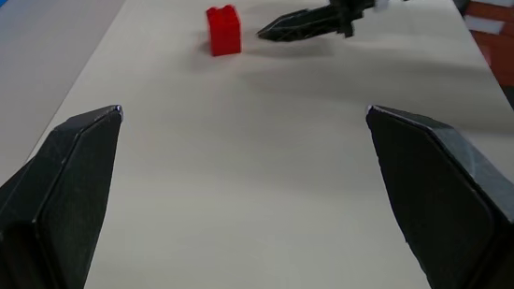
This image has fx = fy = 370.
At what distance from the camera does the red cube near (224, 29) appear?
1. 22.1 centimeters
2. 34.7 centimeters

2.

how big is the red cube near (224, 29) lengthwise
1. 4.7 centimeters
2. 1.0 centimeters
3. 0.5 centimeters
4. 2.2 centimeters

1.

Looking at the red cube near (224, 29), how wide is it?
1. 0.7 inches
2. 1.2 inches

2.

